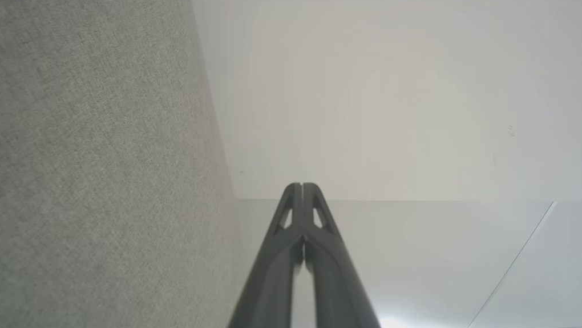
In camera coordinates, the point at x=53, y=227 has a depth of 15.1 cm.
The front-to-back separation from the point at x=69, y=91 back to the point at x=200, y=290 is 17.5 cm.
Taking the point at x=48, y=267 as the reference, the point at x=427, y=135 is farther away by 41.4 cm.
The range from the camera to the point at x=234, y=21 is 46.8 cm.
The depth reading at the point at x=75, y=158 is 16.1 cm.
